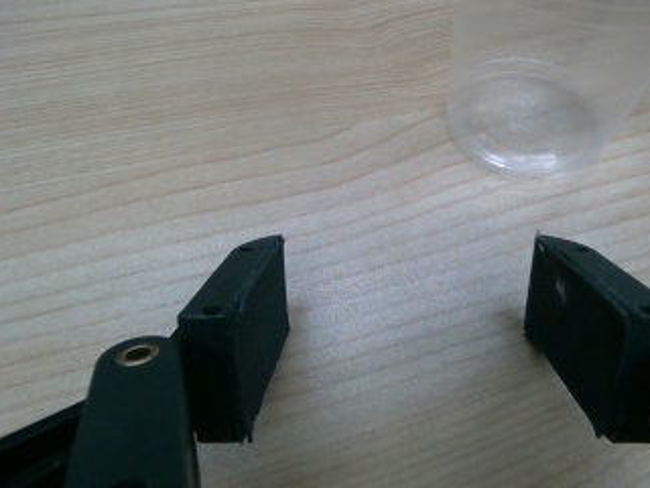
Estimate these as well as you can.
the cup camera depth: 10.0 centimetres
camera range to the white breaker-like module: can't see any white breaker-like module
